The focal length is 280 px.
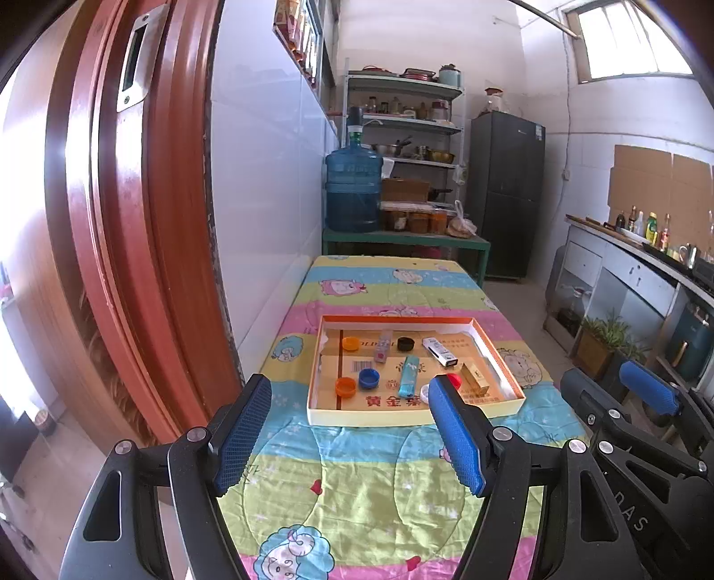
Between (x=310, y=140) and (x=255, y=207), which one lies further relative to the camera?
(x=310, y=140)

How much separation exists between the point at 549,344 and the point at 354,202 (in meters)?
1.40

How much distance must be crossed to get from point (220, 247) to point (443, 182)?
242.4cm

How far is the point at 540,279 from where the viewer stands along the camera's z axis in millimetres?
2117

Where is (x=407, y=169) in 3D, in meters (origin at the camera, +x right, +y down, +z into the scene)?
(0.493, -1.218, 2.213)

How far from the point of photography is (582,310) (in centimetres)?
122.7

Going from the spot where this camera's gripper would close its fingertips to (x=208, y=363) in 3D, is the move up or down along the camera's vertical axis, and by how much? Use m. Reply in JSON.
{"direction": "down", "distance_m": 0.029}

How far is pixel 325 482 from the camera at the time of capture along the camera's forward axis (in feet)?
0.83

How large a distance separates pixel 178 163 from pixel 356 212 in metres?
1.09

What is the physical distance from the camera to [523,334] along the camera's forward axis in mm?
1463

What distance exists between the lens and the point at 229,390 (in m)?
0.31

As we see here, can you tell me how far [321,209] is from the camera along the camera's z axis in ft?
3.74

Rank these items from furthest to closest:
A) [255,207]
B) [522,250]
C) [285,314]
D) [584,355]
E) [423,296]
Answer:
1. [522,250]
2. [584,355]
3. [423,296]
4. [285,314]
5. [255,207]

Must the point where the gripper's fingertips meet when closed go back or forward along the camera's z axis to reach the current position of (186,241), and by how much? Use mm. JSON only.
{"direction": "forward", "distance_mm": 84}

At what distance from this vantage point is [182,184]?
19.3 centimetres

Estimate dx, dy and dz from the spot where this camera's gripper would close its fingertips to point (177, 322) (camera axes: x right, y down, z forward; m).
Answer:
(-0.159, -0.020, 0.085)

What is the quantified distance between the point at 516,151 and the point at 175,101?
7.822ft

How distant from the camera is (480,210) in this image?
2.00 metres

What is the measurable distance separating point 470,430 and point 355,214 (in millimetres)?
1230

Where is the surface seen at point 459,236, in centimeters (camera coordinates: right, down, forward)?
(52.1, -33.7, 124.5)

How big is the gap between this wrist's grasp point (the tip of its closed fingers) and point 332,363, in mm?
306

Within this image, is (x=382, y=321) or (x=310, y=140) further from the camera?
(x=310, y=140)

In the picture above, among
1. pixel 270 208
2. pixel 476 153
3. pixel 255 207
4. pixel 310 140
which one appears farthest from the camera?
pixel 476 153

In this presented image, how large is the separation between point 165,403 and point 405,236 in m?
1.15

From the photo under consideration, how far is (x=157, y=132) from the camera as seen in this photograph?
0.478 ft

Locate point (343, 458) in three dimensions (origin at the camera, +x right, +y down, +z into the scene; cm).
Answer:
(-1.0, 17.6, 28.3)

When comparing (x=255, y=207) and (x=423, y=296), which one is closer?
(x=255, y=207)
